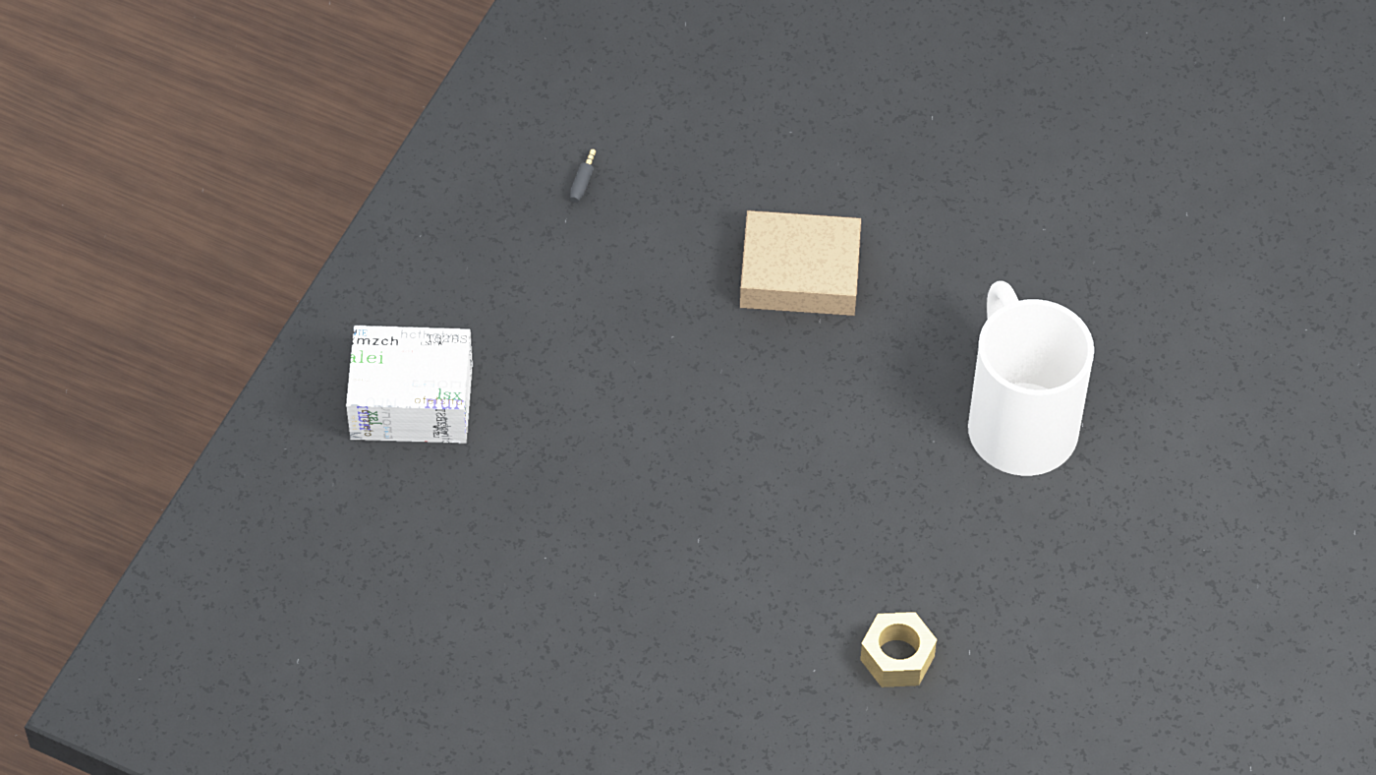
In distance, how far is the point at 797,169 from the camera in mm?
2427

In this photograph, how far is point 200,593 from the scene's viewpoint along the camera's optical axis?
2249mm

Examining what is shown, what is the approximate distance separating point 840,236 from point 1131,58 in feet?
0.846

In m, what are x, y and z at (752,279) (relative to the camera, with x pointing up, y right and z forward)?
(0.068, 0.041, 2.351)

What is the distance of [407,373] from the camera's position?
2.290 metres

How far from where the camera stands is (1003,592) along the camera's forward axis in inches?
88.79

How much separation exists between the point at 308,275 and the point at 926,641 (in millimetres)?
1216

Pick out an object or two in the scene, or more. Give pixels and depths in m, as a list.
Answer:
- mug [1028,384]: 2.333 m

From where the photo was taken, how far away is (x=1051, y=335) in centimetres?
228.4

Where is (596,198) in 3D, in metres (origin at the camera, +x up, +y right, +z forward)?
(0.122, -0.059, 2.413)

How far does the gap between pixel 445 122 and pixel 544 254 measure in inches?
4.90

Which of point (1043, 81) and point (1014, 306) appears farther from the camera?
point (1043, 81)

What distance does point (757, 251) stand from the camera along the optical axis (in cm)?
236.3

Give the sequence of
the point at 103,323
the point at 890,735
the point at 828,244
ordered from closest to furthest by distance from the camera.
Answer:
the point at 890,735
the point at 828,244
the point at 103,323

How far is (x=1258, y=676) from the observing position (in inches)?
87.62

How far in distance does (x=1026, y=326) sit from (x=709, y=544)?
9.26 inches

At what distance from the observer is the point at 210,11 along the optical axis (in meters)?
3.465

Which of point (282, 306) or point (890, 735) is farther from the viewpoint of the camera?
point (282, 306)
